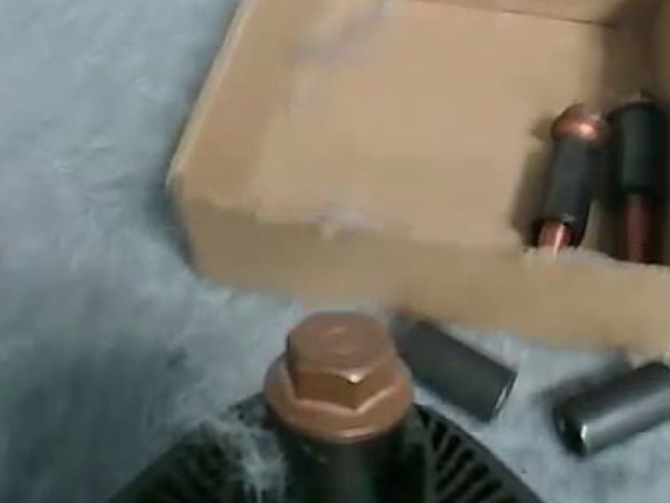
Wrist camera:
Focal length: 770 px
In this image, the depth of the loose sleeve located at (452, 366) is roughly 22.2 centimeters.
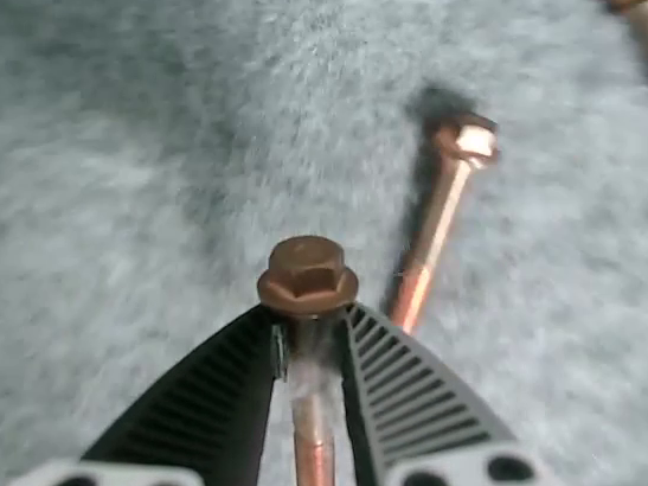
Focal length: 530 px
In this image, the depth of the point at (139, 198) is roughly 16.2 centimeters.
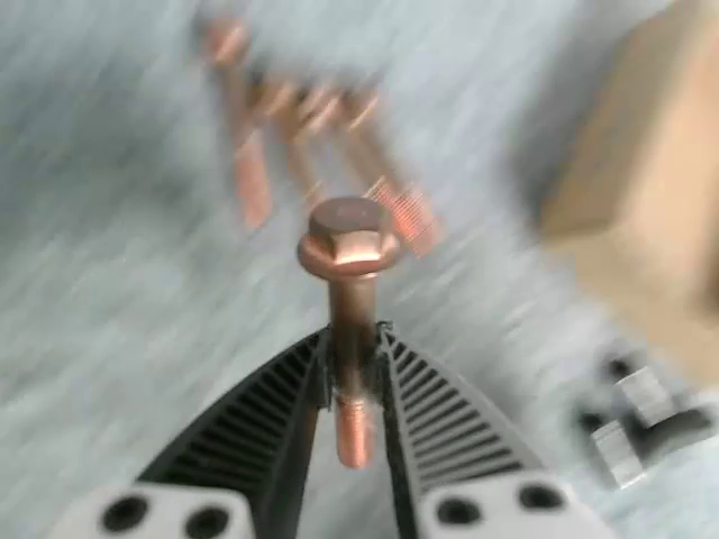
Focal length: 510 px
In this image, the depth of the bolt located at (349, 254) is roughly 10.4 centimeters.
